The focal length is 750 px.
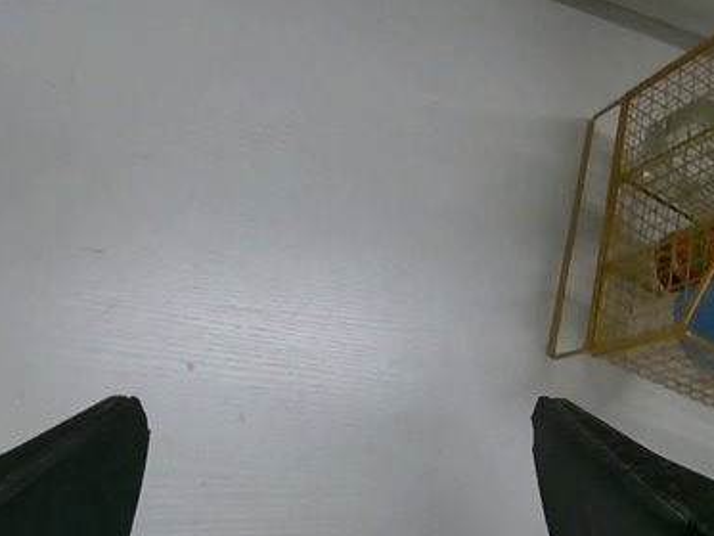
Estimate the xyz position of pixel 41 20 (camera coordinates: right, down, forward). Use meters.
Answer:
(-0.179, -0.140, 0.437)

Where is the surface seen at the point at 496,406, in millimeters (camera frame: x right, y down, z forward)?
(94, 94, 499)

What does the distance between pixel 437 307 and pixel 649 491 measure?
0.41 m

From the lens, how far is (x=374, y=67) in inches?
21.01

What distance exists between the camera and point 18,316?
0.39 metres

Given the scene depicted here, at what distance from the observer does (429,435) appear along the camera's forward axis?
0.47m

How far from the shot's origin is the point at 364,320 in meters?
0.47

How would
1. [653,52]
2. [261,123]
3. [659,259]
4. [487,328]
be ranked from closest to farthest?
[261,123]
[487,328]
[659,259]
[653,52]

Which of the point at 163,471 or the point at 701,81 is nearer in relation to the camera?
the point at 163,471

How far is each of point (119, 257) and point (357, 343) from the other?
150mm

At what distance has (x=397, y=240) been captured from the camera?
50.2cm

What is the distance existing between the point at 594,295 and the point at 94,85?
1.149 feet

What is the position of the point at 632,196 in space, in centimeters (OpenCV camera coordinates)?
(21.2, -5.5, 57.9)

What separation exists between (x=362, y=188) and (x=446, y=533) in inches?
8.98

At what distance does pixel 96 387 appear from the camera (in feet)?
1.29

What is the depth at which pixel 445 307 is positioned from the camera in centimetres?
50.3

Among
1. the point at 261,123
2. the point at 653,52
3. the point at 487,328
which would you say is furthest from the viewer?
the point at 653,52

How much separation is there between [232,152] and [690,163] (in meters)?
0.33

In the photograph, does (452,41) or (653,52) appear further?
(653,52)

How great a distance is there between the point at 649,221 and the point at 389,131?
224mm

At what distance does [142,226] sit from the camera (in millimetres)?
429

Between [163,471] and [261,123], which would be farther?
[261,123]

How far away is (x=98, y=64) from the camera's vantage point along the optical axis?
0.45 metres
